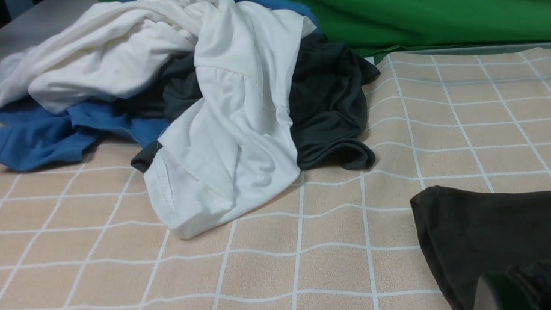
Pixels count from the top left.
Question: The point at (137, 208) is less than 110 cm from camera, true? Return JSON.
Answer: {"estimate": true}

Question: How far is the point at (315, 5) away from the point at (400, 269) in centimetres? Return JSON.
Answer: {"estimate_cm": 39.7}

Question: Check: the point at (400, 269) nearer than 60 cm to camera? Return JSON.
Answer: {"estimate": true}

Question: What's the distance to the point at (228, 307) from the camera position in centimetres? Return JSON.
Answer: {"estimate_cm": 32.6}

